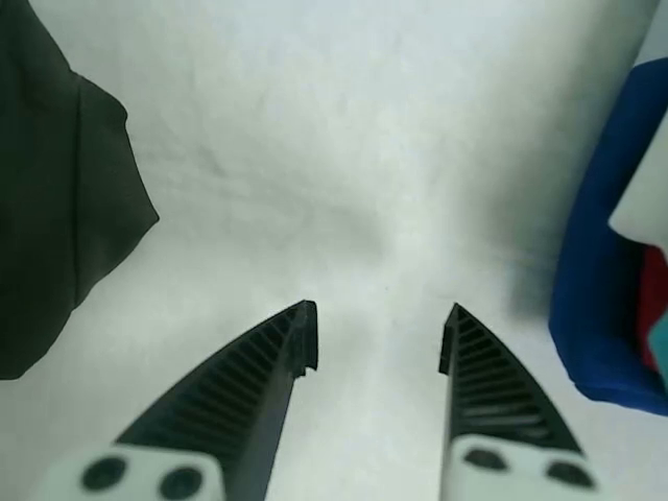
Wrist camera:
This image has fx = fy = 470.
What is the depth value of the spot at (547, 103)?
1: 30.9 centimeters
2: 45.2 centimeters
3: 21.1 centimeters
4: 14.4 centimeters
4
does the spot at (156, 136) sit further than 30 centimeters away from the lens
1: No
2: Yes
1
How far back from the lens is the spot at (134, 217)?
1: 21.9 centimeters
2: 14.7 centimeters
2
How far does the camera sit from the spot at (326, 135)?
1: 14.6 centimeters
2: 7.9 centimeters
1
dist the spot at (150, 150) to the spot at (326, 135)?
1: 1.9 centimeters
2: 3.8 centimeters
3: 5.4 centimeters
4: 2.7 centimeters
3
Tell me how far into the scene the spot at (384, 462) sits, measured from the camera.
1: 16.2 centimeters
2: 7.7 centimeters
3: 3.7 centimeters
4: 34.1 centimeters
1
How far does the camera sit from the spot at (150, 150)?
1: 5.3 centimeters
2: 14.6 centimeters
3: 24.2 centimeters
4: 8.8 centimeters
2
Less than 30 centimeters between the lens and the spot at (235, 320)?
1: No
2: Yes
2
